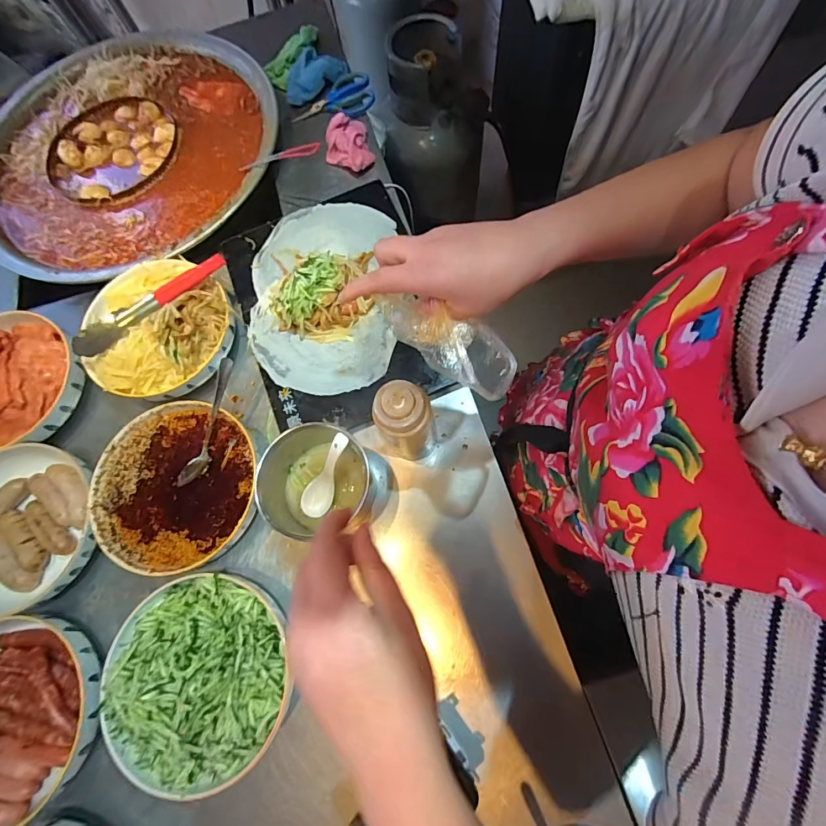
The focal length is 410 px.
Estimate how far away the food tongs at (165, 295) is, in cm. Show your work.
Edges: (73, 352), (224, 266)
True size parallel to the image plane ~ 25.3 cm
Size in pixels = sqrt((224 - 73)**2 + (352 - 266)**2) = 174 px
Depth = focal length * true size / size in pixels = 410 * 25.3 / 174 = 59.6 cm
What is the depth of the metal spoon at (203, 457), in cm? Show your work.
Edges: (232, 359), (185, 486)
True size parallel to the image plane ~ 18.9 cm
Size in pixels = sqrt((232 - 185)**2 + (486 - 359)**2) = 135 px
Depth = focal length * true size / size in pixels = 410 * 18.9 / 135 = 57.4 cm
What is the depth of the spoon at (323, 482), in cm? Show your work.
Edges: (341, 432), (309, 517)
True size parallel to the image plane ~ 12.0 cm
Size in pixels = sqrt((341 - 309)**2 + (517 - 432)**2) = 91 px
Depth = focal length * true size / size in pixels = 410 * 12.0 / 91 = 54.1 cm
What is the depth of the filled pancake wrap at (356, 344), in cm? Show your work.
Edges: (321, 204), (321, 396)
True size parallel to the image plane ~ 29.6 cm
Size in pixels = 396 - 204 = 192 px
Depth = focal length * true size / size in pixels = 410 * 29.6 / 192 = 63.2 cm
